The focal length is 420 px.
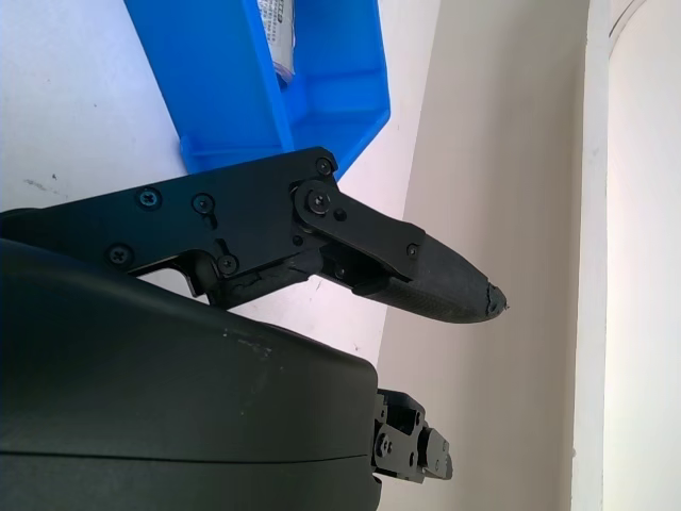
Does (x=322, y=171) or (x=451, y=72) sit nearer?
(x=322, y=171)

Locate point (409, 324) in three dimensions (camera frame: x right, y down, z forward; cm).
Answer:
(7.3, 8.3, 51.5)

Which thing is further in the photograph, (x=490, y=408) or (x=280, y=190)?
(x=490, y=408)

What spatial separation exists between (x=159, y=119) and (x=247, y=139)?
53 millimetres

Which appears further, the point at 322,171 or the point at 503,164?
the point at 503,164

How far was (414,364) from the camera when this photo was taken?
50.1cm

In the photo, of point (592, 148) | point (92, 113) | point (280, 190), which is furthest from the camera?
point (592, 148)

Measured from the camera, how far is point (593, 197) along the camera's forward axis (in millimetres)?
415

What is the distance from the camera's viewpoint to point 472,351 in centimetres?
48.9

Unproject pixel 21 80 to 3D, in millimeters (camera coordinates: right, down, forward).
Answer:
(-124, -67, 157)

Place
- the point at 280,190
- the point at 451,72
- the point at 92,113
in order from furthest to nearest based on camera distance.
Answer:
the point at 451,72 → the point at 92,113 → the point at 280,190

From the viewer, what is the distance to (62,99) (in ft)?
0.558

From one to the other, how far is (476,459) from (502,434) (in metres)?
0.040

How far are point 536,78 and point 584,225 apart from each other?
26.6 centimetres

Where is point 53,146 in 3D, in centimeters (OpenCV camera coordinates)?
(-12.0, -4.5, 16.9)

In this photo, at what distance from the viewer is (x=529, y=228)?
20.23 inches

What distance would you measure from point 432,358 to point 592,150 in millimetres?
285

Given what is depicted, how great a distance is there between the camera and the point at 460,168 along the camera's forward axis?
561 mm

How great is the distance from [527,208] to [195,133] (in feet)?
1.420

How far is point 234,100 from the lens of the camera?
0.611ft

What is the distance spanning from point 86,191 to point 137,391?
0.162 meters

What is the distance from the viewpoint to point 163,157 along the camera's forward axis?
0.215 metres

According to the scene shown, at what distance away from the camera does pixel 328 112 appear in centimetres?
30.6
